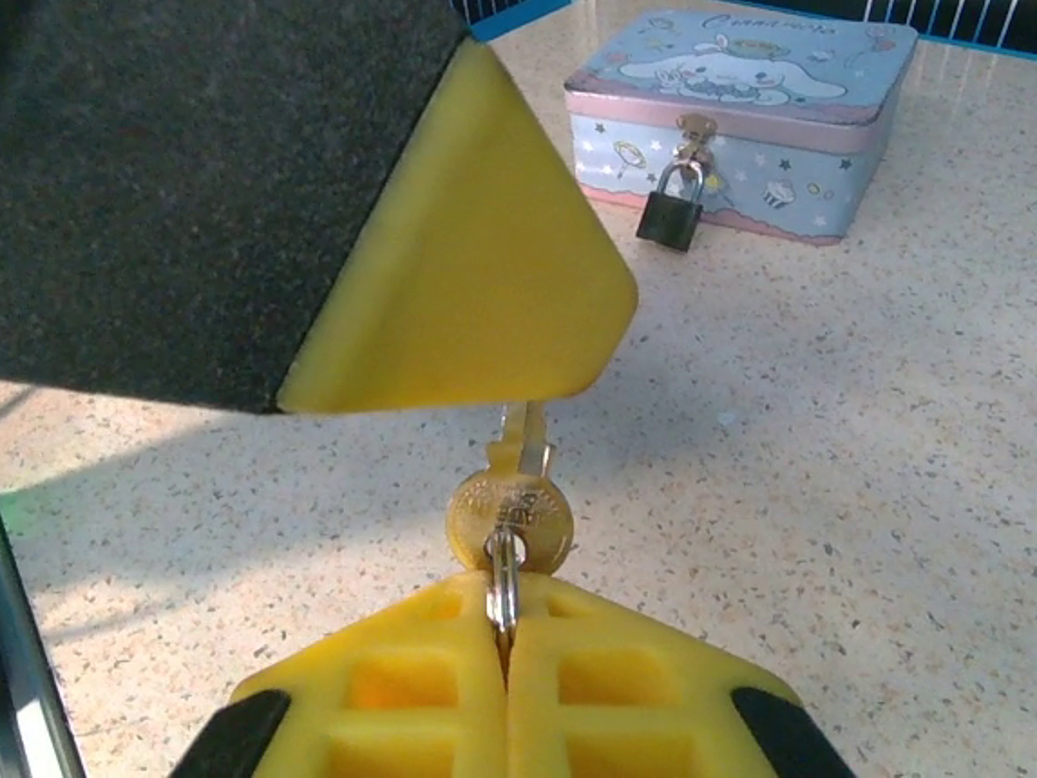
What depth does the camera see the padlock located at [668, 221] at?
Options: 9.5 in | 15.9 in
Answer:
15.9 in
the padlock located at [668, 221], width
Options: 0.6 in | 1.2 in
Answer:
1.2 in
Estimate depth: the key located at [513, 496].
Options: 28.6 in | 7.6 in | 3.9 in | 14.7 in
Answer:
3.9 in
